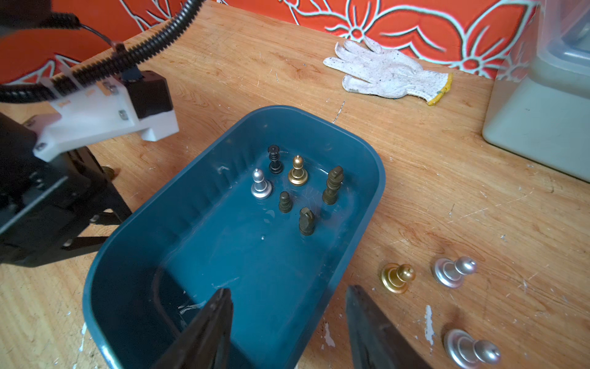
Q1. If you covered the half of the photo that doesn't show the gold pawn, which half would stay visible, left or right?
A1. right

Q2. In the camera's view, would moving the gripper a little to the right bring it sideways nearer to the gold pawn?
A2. yes

